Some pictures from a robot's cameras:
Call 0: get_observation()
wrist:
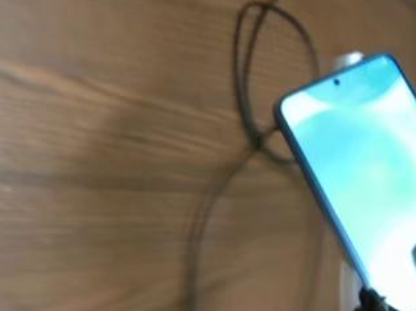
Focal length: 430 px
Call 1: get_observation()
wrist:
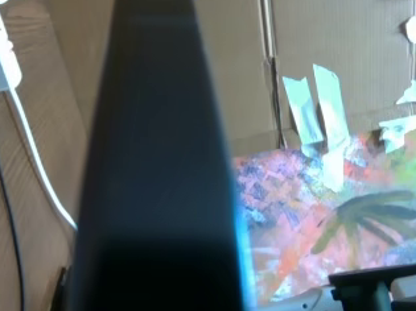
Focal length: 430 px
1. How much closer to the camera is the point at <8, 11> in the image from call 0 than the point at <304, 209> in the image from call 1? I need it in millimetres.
869
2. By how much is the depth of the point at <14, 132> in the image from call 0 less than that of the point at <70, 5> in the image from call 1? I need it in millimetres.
591
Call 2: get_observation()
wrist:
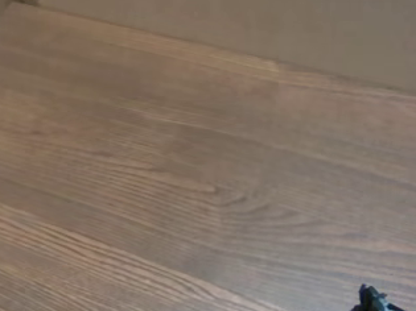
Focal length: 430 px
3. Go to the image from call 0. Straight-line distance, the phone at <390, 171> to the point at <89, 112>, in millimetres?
207
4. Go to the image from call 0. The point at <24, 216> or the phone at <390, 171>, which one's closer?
phone at <390, 171>
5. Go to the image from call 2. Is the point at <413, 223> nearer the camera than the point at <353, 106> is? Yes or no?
yes
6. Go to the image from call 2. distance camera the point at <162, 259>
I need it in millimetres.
493
